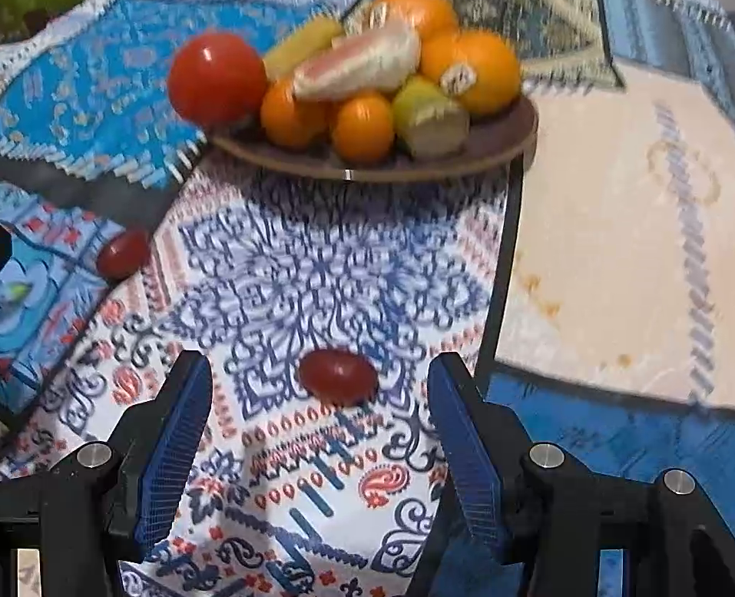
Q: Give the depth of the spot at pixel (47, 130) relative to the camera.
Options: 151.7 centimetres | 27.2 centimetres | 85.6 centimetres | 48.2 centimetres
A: 27.2 centimetres
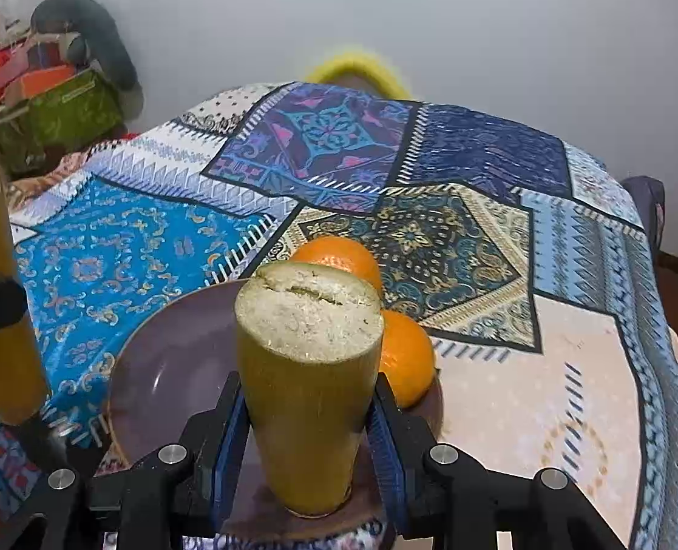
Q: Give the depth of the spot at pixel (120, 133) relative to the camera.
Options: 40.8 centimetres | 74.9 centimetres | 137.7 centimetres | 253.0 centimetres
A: 137.7 centimetres
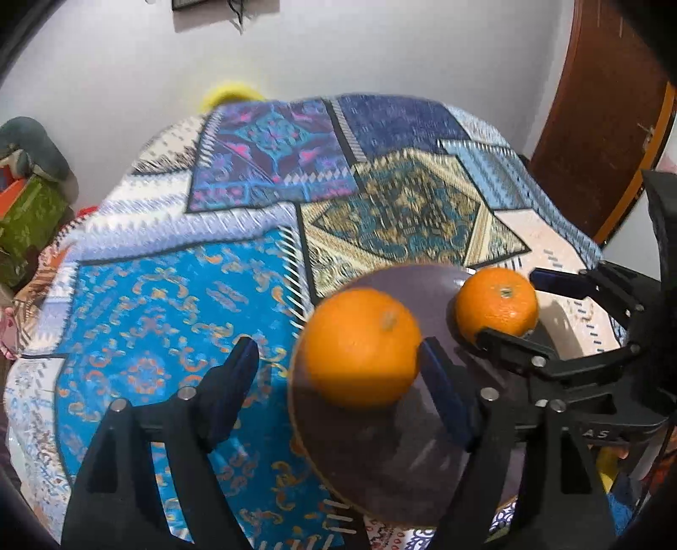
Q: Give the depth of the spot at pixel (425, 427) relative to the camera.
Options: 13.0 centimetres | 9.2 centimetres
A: 13.0 centimetres
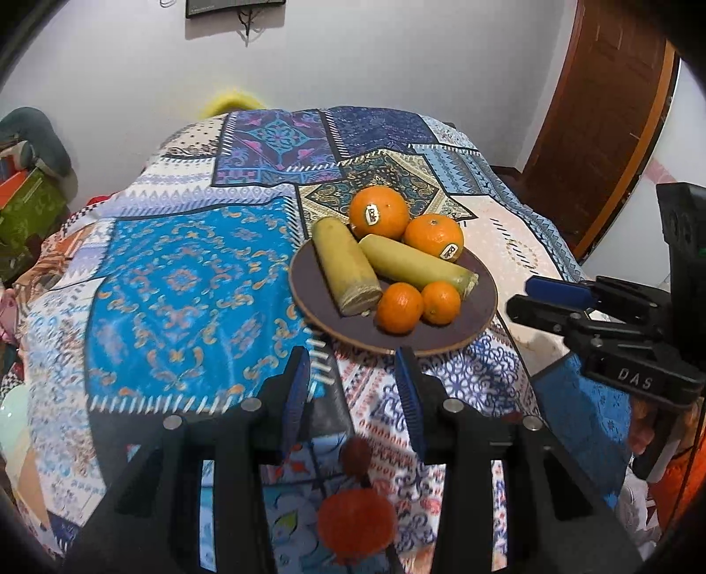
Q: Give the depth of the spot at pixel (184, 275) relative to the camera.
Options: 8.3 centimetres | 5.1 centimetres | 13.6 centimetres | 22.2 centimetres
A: 22.2 centimetres
